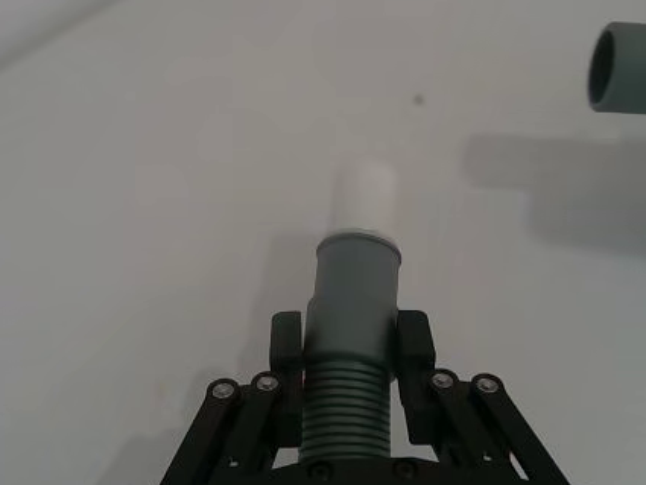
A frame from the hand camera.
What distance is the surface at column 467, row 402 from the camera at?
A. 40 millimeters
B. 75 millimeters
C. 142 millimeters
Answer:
C
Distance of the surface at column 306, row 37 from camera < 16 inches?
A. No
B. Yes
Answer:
B
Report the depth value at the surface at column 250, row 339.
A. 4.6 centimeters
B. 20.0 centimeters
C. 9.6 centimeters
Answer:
B
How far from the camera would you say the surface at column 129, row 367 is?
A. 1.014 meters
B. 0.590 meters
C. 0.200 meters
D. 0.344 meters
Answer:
C
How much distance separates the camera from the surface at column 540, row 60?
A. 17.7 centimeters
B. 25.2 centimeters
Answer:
B
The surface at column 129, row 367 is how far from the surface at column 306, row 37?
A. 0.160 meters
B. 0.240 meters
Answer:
A
